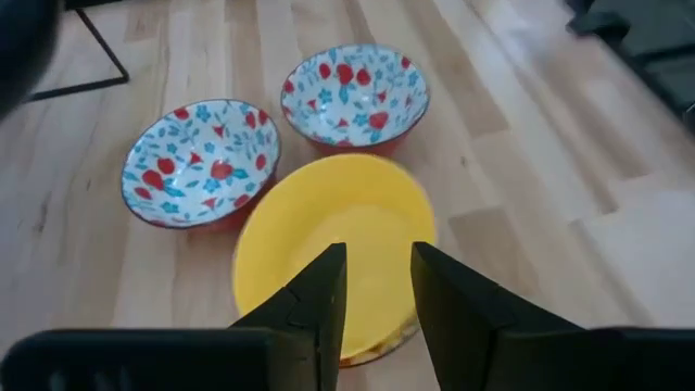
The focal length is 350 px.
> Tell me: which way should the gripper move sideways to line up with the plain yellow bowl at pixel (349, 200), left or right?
Left.
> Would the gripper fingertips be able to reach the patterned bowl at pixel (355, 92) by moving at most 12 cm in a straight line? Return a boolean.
False
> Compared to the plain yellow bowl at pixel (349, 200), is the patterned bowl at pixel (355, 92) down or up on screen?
Up.
